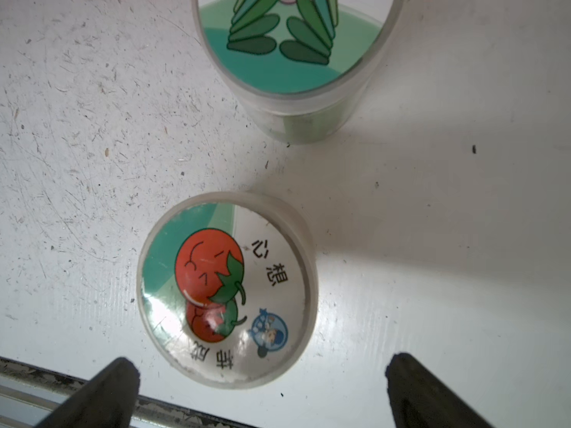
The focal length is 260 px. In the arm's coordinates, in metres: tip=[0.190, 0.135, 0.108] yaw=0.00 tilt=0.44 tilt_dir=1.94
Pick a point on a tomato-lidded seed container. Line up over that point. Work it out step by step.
Tomato-lidded seed container: at (226, 297)
Spot straight below the gripper: (264, 351)
Gap right in the picture ~ -0.017 m
Gap up in the picture ~ 0.021 m
Picture right, in the arm's axes = (cos(yaw), sin(yaw)) = (cos(0.00), sin(0.00)) = (1.000, 0.000)
Picture up, in the arm's axes = (-sin(yaw), cos(yaw)) = (0.000, 1.000)
Move = gap right * picture right + gap up * picture up = -0.017 * (1.000, 0.000) + 0.021 * (0.000, 1.000) = (-0.017, 0.021) m
New position = tip + move = (0.190, 0.135) + (-0.017, 0.021) = (0.173, 0.156) m
Length of the move = sqrt((-0.017)**2 + 0.021**2) = 0.027 m
Already lined up (within 0.02 m)? 0.027 >= 0.02, so no
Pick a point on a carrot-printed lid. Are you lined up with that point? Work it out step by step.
Carrot-printed lid: at (288, 45)
Spot straight below the gripper: (264, 351)
Gap right in the picture ~ 0.008 m
Gap up in the picture ~ 0.116 m
Picture right, in the arm's axes = (cos(yaw), sin(yaw)) = (cos(0.00), sin(0.00)) = (1.000, 0.000)
Picture up, in the arm's axes = (-sin(yaw), cos(yaw)) = (0.000, 1.000)
Move = gap right * picture right + gap up * picture up = 0.008 * (1.000, 0.000) + 0.116 * (0.000, 1.000) = (0.008, 0.116) m
New position = tip + move = (0.190, 0.135) + (0.008, 0.116) = (0.198, 0.251) m
Length of the move = sqrt(0.008**2 + 0.116**2) = 0.116 m
Lined up (within 0.02 m)? 0.116 >= 0.02, so no
